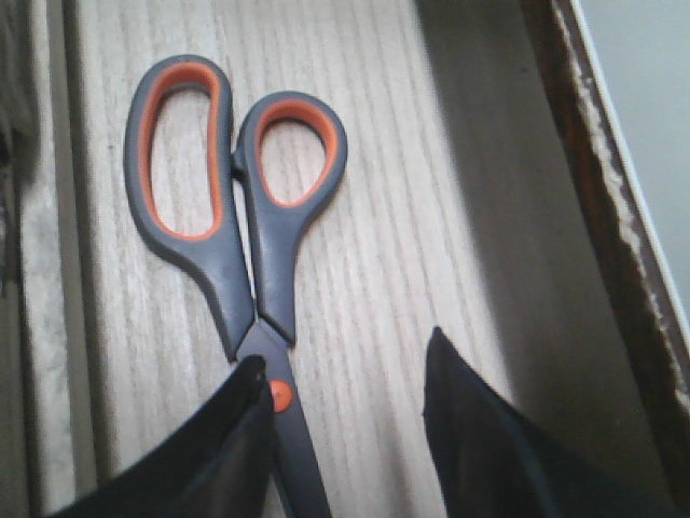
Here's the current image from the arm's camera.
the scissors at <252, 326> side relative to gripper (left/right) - Left
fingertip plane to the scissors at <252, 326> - 5.2 cm
